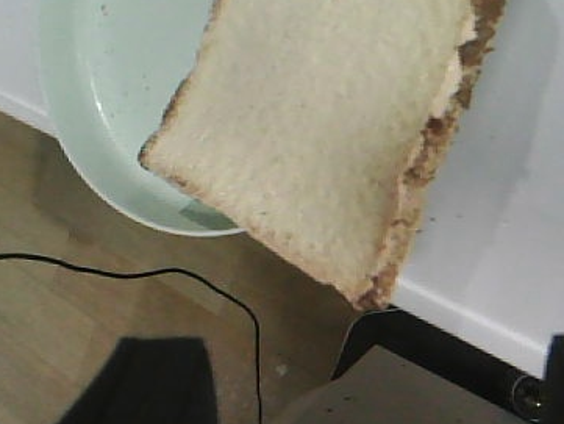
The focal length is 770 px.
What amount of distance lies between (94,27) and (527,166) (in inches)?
8.01

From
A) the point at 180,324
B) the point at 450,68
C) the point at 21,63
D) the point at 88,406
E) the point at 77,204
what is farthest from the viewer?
the point at 77,204

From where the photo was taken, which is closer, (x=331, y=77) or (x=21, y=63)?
(x=331, y=77)

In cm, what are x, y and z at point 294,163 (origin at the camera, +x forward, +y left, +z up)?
(24.6, -0.4, 1.6)

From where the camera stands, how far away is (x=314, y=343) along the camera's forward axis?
121.7 cm

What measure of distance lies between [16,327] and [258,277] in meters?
0.611

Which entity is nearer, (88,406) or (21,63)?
(88,406)

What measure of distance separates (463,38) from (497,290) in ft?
0.276

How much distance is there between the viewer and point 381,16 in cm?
23.3

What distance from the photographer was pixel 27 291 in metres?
1.614

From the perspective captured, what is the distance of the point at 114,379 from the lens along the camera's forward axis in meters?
0.107

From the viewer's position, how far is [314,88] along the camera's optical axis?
0.806 feet

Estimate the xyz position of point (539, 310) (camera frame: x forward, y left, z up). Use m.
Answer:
(0.239, -0.082, -0.031)

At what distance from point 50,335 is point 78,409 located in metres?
1.545

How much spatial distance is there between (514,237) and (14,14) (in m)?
0.273

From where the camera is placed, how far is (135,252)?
1445 mm

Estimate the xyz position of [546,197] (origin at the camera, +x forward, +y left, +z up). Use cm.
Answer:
(24.0, -8.4, 0.4)

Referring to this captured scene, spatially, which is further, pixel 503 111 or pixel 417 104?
pixel 503 111

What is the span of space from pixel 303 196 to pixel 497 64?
0.262 ft

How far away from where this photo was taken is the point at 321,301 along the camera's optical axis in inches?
47.89

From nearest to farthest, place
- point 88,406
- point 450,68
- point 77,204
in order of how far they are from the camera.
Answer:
point 88,406, point 450,68, point 77,204

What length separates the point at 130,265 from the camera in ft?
4.755

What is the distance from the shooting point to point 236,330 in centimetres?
131.3
